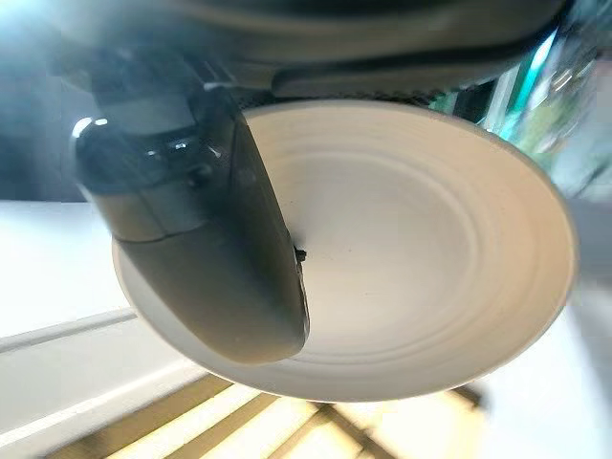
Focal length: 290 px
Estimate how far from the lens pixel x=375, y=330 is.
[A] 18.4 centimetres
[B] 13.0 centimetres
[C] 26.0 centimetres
A
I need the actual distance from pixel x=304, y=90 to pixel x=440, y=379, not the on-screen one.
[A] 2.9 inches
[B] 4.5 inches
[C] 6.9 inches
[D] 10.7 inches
C
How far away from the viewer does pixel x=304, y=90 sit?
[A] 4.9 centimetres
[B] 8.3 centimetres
B
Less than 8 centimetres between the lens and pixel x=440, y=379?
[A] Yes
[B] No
B
